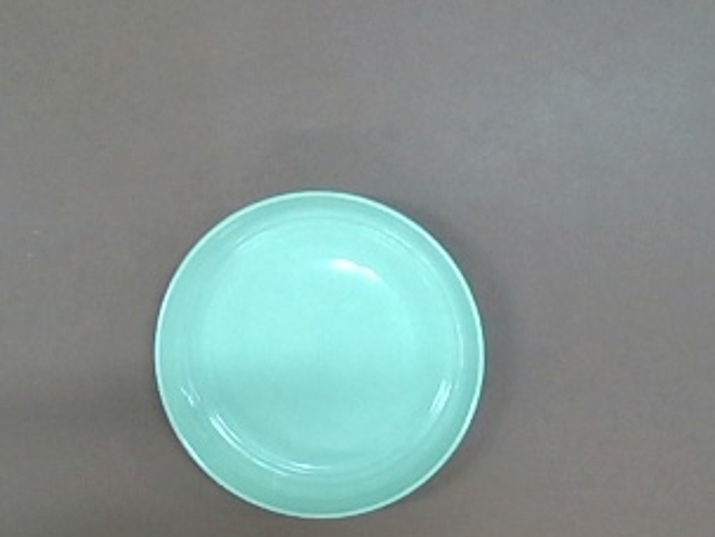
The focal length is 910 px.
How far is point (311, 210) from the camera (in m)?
0.552
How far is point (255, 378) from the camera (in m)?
0.574
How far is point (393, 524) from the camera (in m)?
0.594
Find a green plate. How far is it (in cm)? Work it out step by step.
Pixel: (321, 356)
Edge pixels: (154, 355), (483, 355)
Apparent size = 483 - 154 = 329 px
True size ~ 20.0 cm
Depth = focal length * true size / apparent size = 910 * 20.0 / 329 = 55.3 cm
